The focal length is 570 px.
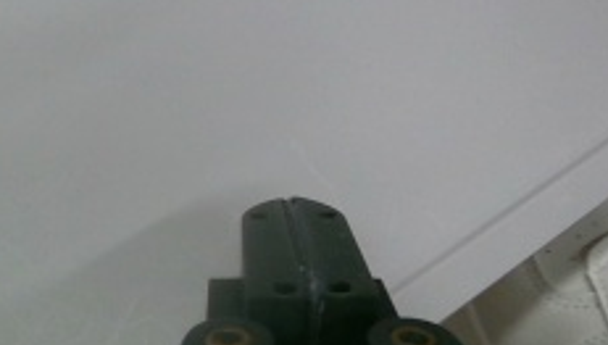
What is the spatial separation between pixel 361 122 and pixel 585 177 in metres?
0.050

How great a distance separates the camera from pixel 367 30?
5.78 inches

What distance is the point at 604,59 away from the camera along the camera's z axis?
0.499ft

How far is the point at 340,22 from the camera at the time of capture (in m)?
0.147

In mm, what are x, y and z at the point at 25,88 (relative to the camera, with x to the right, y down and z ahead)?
(-64, -20, 126)

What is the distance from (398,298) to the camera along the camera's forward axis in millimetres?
112

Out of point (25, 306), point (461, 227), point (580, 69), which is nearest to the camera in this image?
point (25, 306)

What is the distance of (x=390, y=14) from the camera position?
0.492 feet

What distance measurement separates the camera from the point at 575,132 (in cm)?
14.0

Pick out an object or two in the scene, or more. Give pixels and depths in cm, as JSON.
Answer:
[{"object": "lid", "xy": [72, 96], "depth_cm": 12.7}]

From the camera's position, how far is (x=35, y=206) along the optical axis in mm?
113

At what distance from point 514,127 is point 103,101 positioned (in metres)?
0.094

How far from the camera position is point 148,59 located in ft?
0.442

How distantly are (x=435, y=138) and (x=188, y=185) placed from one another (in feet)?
0.186

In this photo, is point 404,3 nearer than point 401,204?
No

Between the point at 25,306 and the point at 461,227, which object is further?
the point at 461,227

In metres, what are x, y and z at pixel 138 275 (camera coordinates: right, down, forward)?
(-0.033, 0.020, 0.110)
